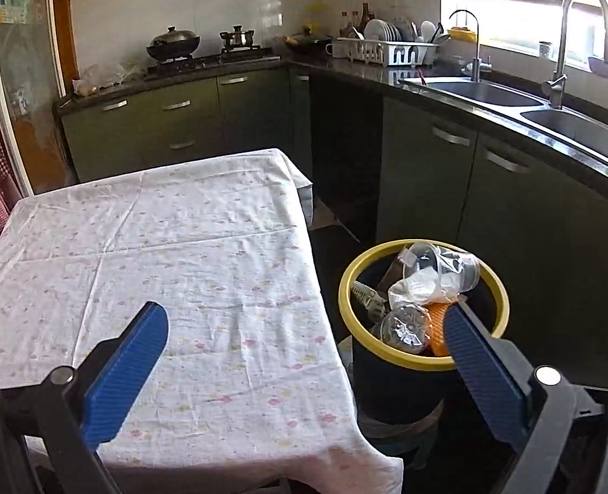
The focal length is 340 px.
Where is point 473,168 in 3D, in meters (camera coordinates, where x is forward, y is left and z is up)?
(0.703, -0.402, 0.179)

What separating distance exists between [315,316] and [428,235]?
2.382 ft

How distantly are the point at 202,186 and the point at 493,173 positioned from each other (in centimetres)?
61.1

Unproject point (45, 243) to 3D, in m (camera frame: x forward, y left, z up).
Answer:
(0.445, 0.439, -0.006)

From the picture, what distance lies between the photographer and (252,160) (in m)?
0.598

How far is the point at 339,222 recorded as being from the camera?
1.627 meters

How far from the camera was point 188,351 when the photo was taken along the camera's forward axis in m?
0.299

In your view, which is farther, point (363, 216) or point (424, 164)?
point (363, 216)

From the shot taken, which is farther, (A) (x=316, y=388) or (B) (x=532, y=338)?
(B) (x=532, y=338)

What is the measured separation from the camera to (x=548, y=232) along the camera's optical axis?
21.34 inches

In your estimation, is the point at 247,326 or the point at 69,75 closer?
the point at 247,326

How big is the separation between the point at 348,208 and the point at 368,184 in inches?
9.68

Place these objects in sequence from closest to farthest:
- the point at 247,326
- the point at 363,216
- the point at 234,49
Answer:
1. the point at 247,326
2. the point at 363,216
3. the point at 234,49

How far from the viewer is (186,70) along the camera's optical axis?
1458 millimetres

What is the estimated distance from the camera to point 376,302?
16.45 inches

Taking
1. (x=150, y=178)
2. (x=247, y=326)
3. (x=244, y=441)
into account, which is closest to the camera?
(x=244, y=441)

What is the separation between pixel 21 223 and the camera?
0.492 metres

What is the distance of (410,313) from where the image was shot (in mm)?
362

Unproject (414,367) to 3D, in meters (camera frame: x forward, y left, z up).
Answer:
(0.323, -0.115, -0.129)

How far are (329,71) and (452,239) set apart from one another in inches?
32.17

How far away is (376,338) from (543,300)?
50.5 centimetres

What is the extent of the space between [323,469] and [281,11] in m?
2.322

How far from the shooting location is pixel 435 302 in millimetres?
403
